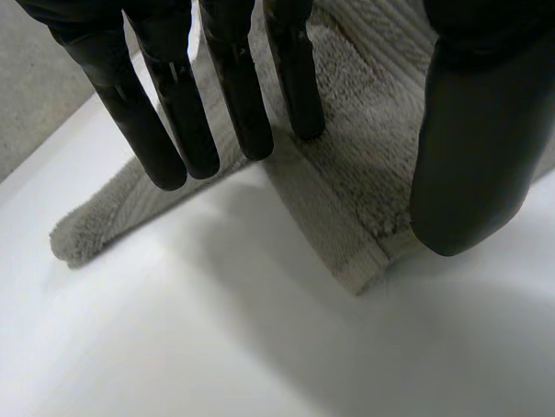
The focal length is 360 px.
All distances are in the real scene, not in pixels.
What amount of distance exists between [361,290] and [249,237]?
0.06m

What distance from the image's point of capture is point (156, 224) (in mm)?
211

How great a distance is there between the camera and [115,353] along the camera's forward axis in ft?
0.54

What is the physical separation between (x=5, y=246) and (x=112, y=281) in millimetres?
219

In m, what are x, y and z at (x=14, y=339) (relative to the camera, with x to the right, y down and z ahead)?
(-0.161, 0.080, 0.221)

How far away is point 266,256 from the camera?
0.15 metres

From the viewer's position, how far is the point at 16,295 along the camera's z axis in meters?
0.26

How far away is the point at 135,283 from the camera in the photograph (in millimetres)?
189

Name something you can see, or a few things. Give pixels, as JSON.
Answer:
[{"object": "towel", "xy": [348, 189]}, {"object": "table", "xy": [219, 353]}]

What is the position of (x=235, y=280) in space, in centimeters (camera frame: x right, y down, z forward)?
(-1.8, 3.1, 15.5)

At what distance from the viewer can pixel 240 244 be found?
167 mm

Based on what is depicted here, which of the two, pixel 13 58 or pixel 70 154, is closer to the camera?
pixel 70 154

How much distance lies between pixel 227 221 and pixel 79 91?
58.1cm

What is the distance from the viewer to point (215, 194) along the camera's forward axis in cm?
19.8

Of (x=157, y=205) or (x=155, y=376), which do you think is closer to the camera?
(x=155, y=376)

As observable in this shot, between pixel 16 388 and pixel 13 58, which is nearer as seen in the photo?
pixel 16 388

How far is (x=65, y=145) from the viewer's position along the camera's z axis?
1.590ft

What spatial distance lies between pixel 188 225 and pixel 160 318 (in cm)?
5.1
